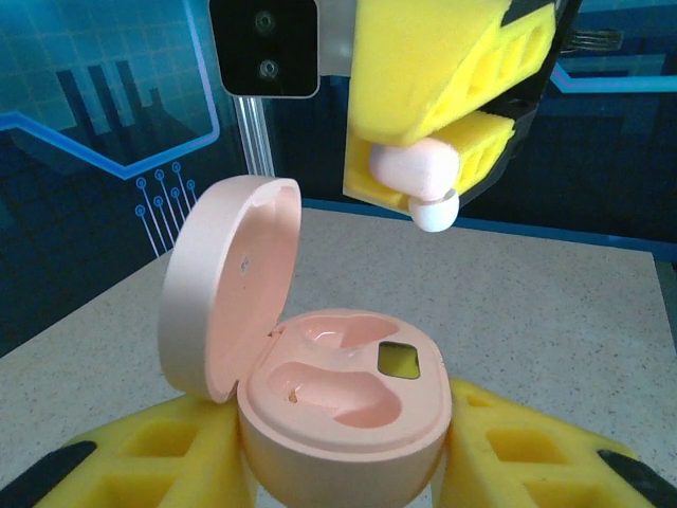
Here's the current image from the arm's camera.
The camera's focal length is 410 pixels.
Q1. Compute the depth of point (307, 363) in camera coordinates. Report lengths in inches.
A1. ~3.3 in

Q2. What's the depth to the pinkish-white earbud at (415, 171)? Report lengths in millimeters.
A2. ~90 mm

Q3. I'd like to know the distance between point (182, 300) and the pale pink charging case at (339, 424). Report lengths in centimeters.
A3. ~3.3 cm

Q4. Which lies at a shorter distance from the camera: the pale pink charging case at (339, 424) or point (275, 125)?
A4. the pale pink charging case at (339, 424)

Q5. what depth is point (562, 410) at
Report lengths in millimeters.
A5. ~360 mm

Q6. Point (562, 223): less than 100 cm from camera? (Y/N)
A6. Y

